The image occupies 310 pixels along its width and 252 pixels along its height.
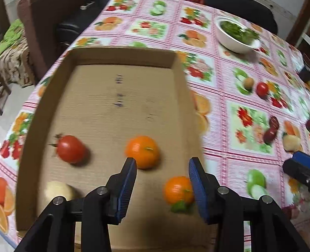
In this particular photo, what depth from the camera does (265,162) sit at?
0.195m

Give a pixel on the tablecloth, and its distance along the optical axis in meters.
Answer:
(227, 158), 0.197 meters

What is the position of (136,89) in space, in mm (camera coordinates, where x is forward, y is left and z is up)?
(236, 29, 58)

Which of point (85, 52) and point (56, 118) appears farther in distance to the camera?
point (85, 52)

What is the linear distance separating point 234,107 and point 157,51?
0.559 feet

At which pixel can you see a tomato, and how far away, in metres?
(70, 149), 0.147 metres

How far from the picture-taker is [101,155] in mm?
175

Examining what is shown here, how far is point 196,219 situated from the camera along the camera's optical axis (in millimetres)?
143

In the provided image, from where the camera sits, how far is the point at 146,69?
0.868ft

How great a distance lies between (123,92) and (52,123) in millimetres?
121

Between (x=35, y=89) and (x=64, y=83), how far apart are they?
0.077 meters

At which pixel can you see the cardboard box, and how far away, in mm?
[46, 98], 178 mm

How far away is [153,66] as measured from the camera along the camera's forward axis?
27.1 cm

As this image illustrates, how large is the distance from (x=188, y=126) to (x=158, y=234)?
137mm

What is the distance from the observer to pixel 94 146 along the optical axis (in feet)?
0.592

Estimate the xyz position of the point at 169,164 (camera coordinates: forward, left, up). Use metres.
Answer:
(0.181, -0.017, -0.046)

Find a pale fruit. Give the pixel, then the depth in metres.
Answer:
(59,191), 0.123 metres

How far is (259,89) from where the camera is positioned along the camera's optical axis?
0.260 metres

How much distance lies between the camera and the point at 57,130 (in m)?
0.185

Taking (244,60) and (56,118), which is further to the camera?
(244,60)

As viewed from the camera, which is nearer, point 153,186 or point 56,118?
point 153,186
